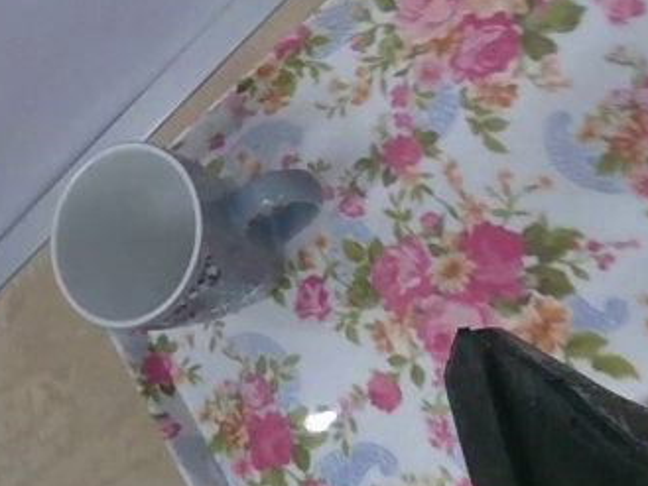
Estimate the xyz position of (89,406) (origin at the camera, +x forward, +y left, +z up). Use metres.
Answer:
(0.415, 0.117, -0.081)

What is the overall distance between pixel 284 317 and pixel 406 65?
0.121 meters

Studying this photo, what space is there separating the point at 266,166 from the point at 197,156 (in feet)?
0.118

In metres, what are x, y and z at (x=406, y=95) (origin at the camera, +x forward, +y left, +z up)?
(0.362, -0.034, 0.063)

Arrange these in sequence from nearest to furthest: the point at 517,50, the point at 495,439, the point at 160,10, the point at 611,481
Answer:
1. the point at 611,481
2. the point at 495,439
3. the point at 517,50
4. the point at 160,10

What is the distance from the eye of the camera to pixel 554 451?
0.353 feet

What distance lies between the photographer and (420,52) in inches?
14.22

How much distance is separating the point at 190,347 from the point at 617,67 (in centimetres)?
21.8

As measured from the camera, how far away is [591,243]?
327mm

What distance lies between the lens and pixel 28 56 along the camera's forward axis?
37.6 cm

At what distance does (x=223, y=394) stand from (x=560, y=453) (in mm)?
290

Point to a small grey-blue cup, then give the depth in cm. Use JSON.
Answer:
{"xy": [166, 239], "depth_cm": 31.0}

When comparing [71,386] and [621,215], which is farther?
[71,386]

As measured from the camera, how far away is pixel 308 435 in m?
0.364

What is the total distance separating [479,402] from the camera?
0.466ft

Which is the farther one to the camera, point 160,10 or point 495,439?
point 160,10

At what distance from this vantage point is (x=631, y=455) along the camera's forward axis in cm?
9.0

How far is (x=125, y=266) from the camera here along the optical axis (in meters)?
0.313
